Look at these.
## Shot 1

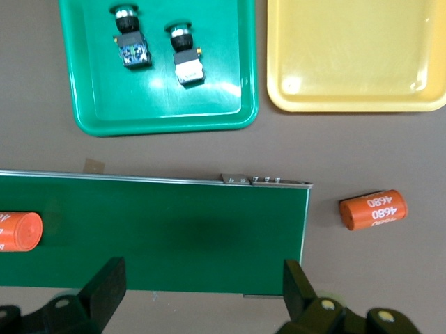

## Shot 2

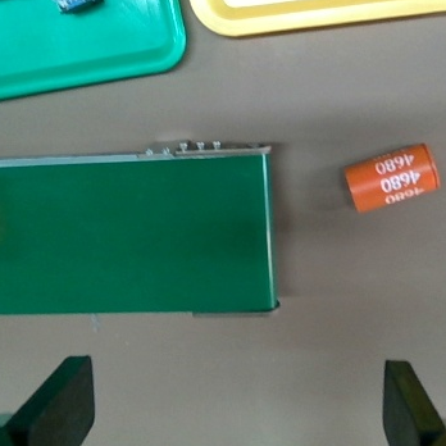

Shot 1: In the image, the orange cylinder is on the right.
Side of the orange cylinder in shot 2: right.
